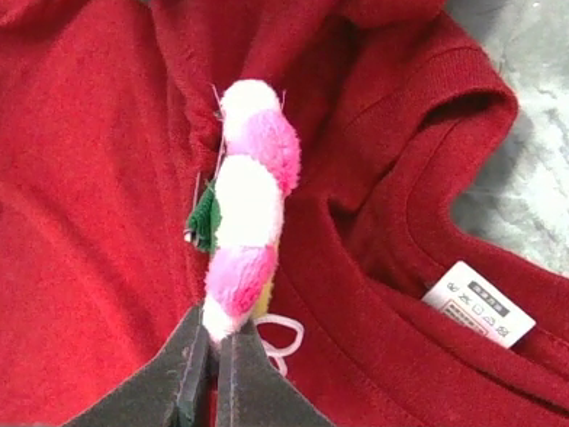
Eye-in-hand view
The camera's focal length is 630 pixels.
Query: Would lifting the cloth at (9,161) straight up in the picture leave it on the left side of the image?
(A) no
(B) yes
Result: B
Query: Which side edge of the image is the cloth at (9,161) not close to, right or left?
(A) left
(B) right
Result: B
